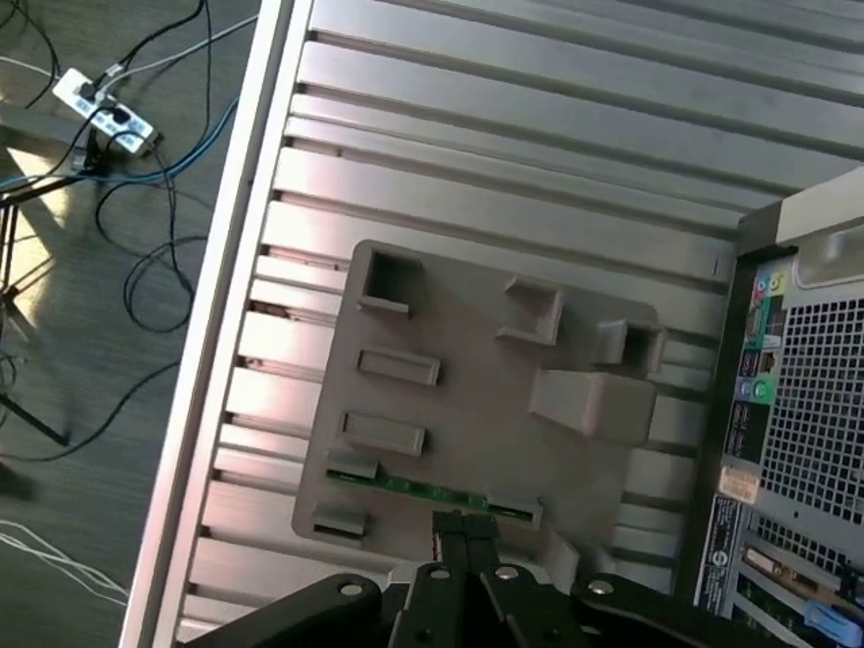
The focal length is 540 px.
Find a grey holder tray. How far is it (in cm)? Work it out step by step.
Position in the image: (488, 390)
Edge pixels: (322, 384), (628, 454)
Apparent size = sqrt((628 - 322)^2 + (454 - 384)^2) = 314 px
Physical size: about 21.6 cm
Depth = focal length * physical size / apparent size = 540 * 21.6 / 314 = 37.1 cm
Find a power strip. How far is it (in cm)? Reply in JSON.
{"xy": [68, 88], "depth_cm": 117.3}
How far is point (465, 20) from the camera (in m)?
0.39
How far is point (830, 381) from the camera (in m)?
0.28
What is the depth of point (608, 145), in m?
0.38
